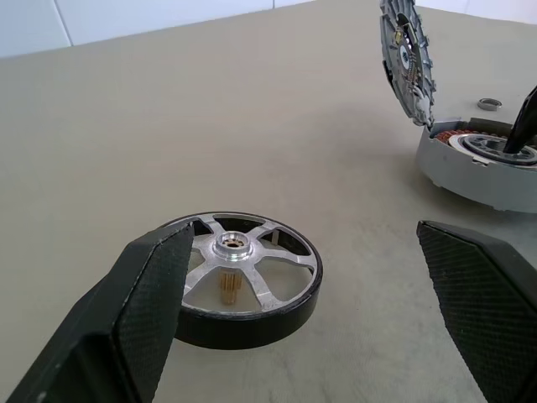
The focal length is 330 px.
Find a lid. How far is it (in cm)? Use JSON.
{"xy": [407, 63], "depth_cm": 20.3}
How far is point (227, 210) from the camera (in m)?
0.208
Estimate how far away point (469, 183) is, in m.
0.194
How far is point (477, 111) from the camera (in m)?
0.319
